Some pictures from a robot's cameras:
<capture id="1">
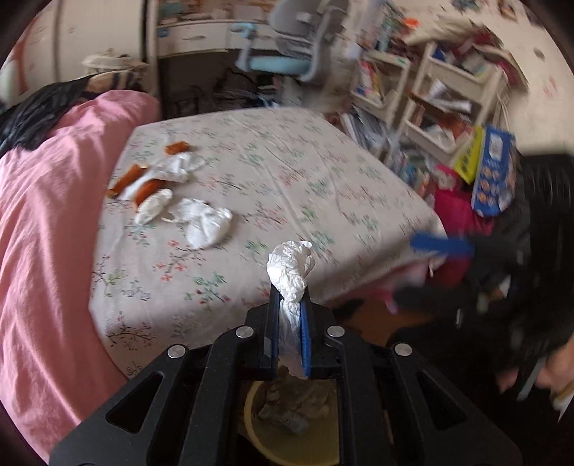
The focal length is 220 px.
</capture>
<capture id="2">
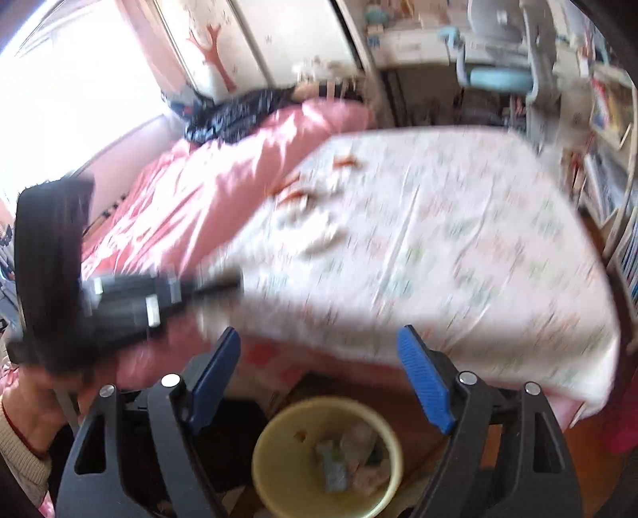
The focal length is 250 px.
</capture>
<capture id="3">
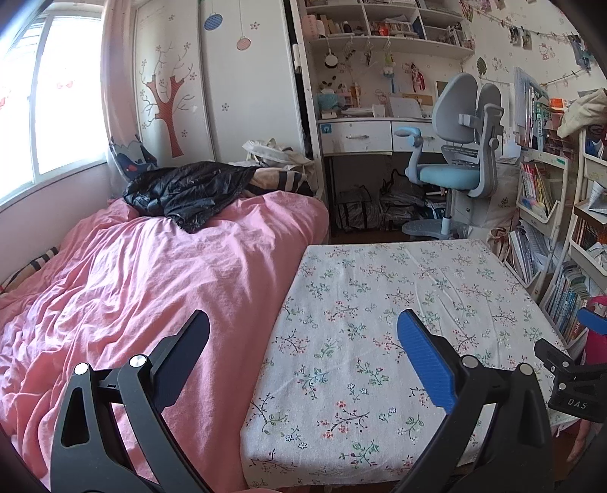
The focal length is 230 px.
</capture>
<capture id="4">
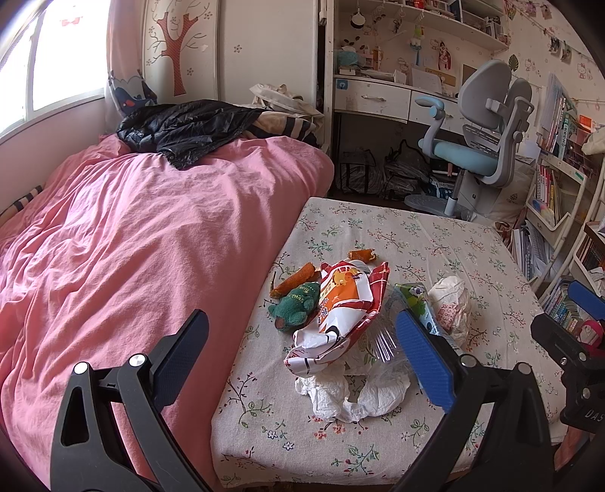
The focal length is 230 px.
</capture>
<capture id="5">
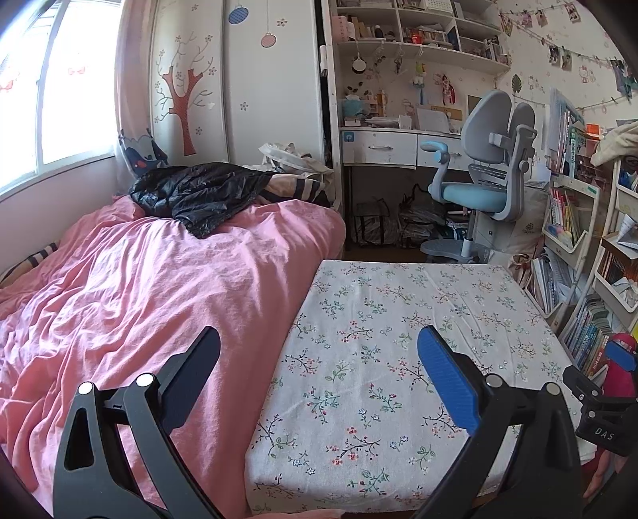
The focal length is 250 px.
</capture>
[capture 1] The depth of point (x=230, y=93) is 1387 mm.
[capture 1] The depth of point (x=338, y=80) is 947 mm.
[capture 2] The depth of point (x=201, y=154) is 720 mm.
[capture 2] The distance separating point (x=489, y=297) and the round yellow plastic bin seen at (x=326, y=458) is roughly 470 mm.
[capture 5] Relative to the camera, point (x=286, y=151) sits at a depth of 1075 mm.
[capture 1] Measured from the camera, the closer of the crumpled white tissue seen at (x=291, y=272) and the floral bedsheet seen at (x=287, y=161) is the crumpled white tissue.
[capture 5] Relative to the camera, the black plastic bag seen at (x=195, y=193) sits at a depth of 837 mm.
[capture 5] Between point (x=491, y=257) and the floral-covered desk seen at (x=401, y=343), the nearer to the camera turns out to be the floral-covered desk seen at (x=401, y=343).
